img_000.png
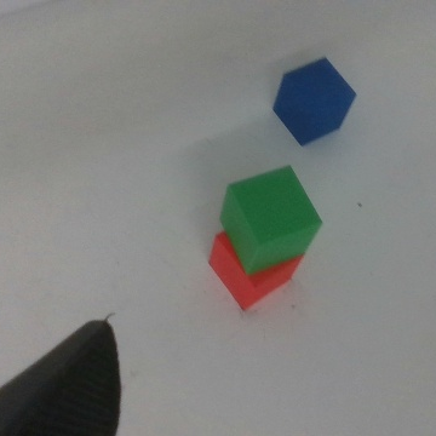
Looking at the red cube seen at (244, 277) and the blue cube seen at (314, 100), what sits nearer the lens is the red cube.
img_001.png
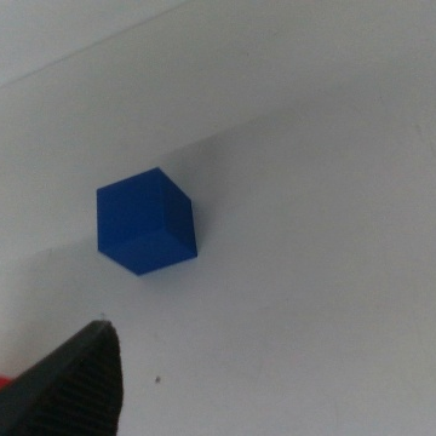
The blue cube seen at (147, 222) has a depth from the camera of thirty-seven centimetres.
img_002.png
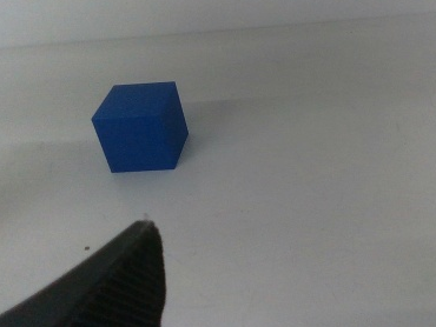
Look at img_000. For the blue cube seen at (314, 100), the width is seven centimetres.
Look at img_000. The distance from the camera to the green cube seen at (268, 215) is thirty-seven centimetres.
